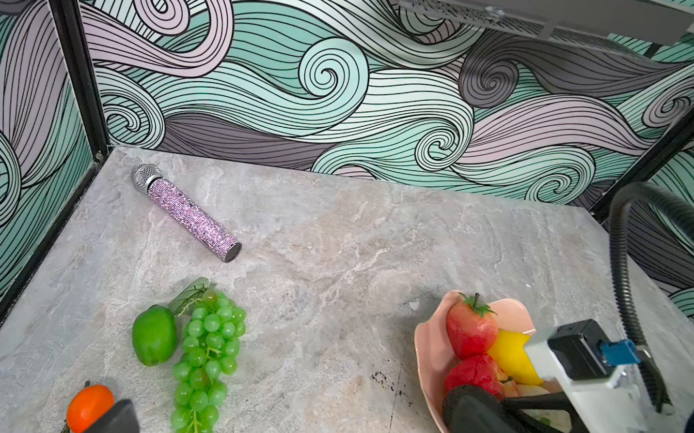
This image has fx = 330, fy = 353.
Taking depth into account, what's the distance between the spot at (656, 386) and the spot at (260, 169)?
It's about 60.7 centimetres.
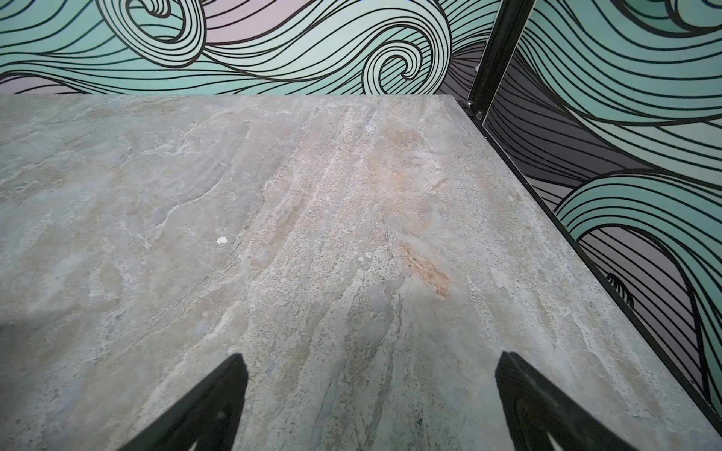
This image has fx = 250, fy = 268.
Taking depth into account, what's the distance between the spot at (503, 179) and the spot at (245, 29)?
It's about 38.4 centimetres.
